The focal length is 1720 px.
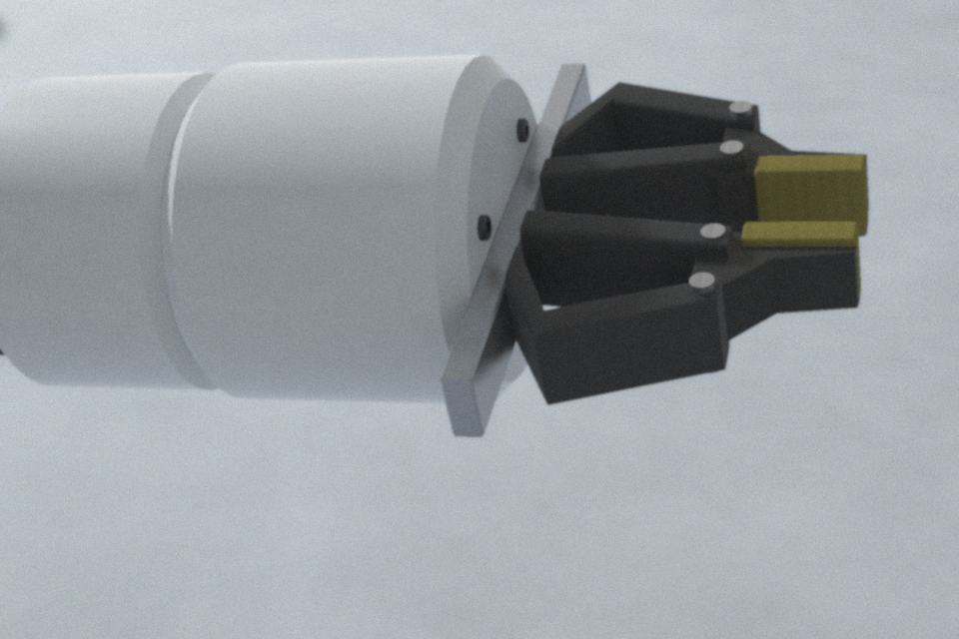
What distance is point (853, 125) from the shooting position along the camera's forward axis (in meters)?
0.76

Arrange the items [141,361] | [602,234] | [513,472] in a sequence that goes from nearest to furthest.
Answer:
[602,234]
[141,361]
[513,472]

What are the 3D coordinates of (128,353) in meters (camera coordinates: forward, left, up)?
(0.346, 0.071, -0.007)

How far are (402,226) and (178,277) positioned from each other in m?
0.05

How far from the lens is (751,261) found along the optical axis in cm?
31.3

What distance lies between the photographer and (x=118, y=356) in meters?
0.35

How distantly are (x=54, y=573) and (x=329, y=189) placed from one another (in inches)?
9.18

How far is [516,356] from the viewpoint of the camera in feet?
1.15

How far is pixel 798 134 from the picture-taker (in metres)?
0.75

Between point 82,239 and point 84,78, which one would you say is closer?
point 82,239

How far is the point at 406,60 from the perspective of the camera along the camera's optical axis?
340 millimetres

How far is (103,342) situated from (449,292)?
0.08 m

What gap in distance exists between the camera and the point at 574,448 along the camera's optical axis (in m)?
0.56

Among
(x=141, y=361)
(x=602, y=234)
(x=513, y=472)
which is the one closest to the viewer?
(x=602, y=234)

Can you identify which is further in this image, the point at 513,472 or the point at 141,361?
the point at 513,472

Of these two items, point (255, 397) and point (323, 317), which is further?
point (255, 397)

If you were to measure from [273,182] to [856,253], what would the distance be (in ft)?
0.36

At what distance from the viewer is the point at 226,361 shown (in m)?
0.34

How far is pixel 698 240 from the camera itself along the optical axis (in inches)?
12.44

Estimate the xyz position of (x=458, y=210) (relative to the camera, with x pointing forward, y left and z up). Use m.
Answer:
(0.316, 0.004, 0.020)

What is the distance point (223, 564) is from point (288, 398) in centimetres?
17.2

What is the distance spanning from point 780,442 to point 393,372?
264 mm

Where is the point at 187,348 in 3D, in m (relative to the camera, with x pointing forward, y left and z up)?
(0.346, 0.059, -0.006)
